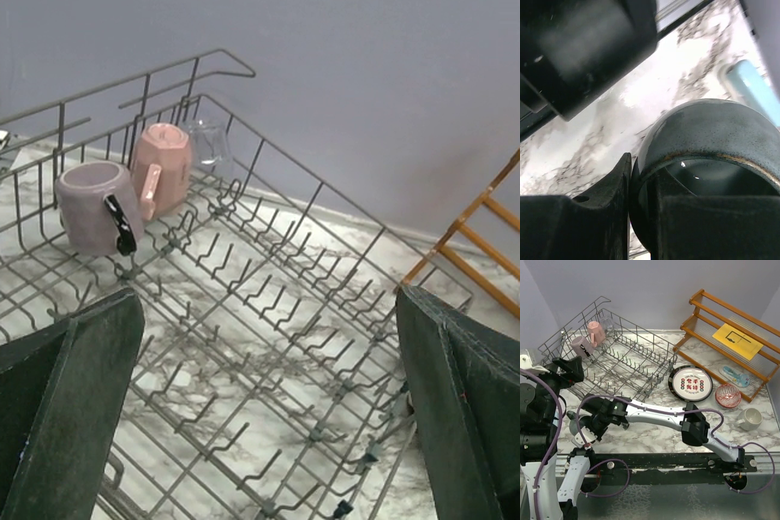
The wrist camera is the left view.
Depth-wise, along the approach, the mauve mug at pixel x=91, y=205 lies in front of the fingers by 278 mm.
For the fingers to line up with the mauve mug at pixel x=91, y=205, the hand should shift 210 mm left.
